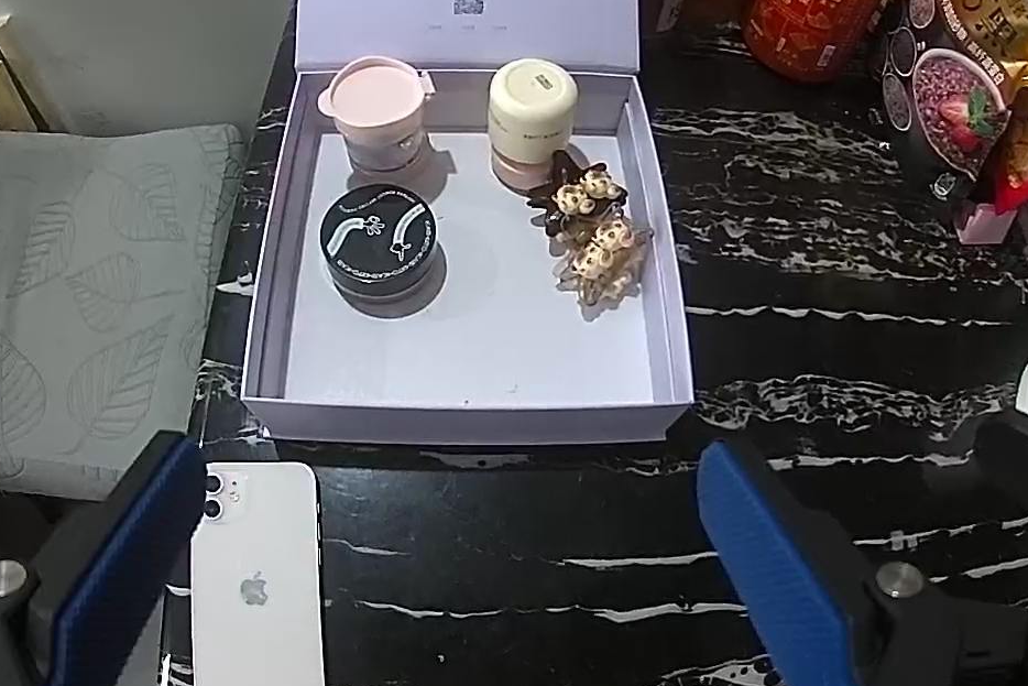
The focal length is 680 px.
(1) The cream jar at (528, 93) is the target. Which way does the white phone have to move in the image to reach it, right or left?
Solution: right
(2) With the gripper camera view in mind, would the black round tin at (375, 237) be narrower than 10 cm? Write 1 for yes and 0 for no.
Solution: 1
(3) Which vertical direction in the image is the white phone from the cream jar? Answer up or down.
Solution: down
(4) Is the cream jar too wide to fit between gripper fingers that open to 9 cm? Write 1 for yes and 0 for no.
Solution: 0
